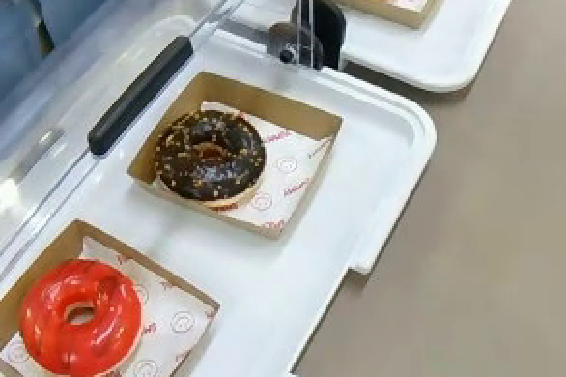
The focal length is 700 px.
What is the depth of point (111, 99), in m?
0.386
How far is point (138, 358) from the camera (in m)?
0.496
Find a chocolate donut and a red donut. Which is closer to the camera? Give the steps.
Chocolate donut: at (209, 155), depth ≈ 57.3 cm
Red donut: at (82, 318), depth ≈ 49.2 cm
Compare the depths: 49.2 < 57.3
Closer: red donut
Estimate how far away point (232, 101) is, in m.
0.620
